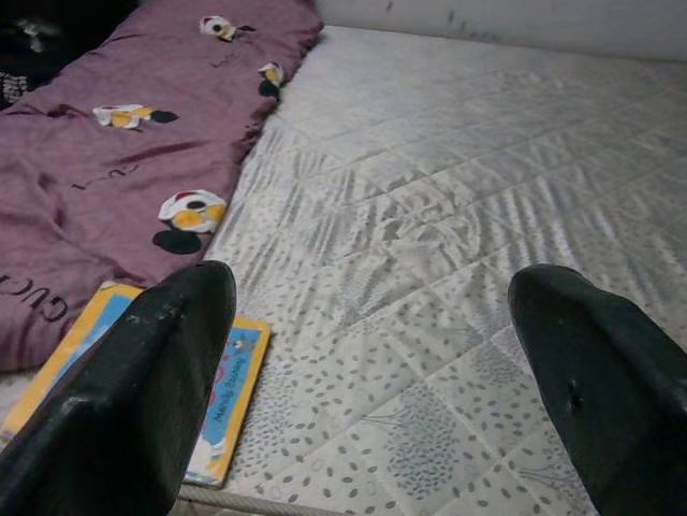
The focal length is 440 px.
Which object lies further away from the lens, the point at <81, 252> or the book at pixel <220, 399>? The point at <81, 252> is more distant.
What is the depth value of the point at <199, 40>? That's 104.4 cm.
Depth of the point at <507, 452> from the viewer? Approximately 39.3 cm.
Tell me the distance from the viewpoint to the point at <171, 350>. I'd estimate 6.7 cm.
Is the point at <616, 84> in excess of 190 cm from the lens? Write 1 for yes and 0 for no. 0
